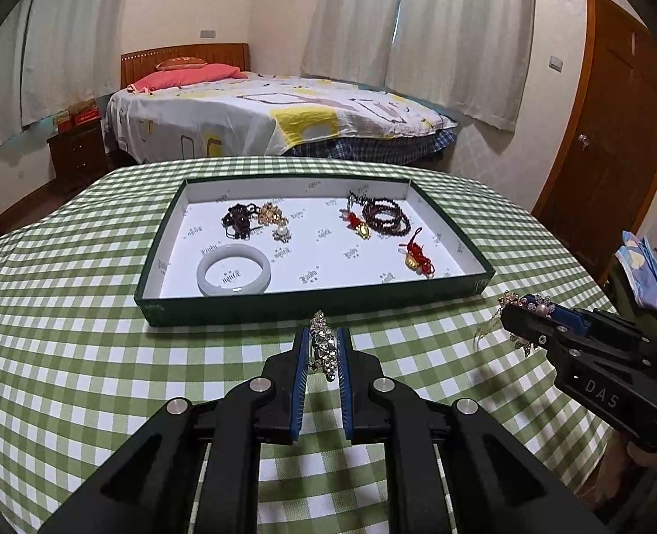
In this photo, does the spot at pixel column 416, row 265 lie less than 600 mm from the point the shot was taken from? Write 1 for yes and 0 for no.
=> 1
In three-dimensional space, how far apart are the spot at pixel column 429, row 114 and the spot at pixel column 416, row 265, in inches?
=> About 57 in.
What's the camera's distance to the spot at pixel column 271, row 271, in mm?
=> About 251 mm.
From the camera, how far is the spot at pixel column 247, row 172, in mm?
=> About 456 mm.
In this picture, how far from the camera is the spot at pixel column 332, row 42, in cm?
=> About 154 cm.
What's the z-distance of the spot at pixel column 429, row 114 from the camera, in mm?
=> About 1310 mm.
